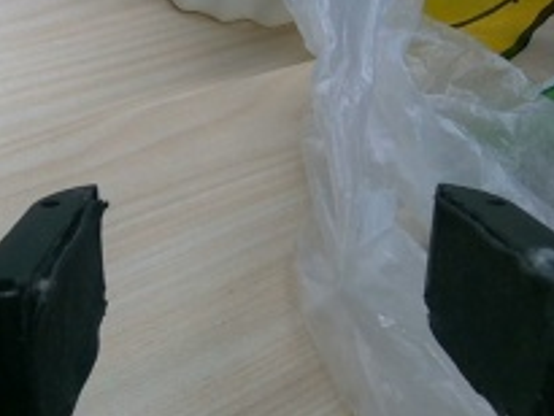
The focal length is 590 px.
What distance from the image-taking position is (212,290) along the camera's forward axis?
18.9cm

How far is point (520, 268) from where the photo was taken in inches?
3.11

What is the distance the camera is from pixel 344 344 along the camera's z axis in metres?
0.173

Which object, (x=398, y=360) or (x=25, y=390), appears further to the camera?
(x=398, y=360)

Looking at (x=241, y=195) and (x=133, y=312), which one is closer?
(x=133, y=312)

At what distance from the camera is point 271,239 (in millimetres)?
207

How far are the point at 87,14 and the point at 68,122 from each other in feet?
0.234

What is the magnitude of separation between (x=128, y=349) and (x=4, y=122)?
0.339ft

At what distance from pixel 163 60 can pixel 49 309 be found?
19.9 centimetres

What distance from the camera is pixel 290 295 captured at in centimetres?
19.5

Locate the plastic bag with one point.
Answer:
(406, 131)

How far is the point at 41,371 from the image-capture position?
7.0 cm

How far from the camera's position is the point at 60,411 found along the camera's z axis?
0.077 metres

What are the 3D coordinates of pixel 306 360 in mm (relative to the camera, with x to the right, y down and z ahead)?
(9, 46, 182)

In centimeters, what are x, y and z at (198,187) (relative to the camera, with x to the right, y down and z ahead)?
(-2.9, -0.7, 21.4)

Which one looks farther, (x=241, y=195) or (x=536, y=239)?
(x=241, y=195)

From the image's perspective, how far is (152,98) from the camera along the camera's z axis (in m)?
0.237

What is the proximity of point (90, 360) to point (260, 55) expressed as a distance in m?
0.204
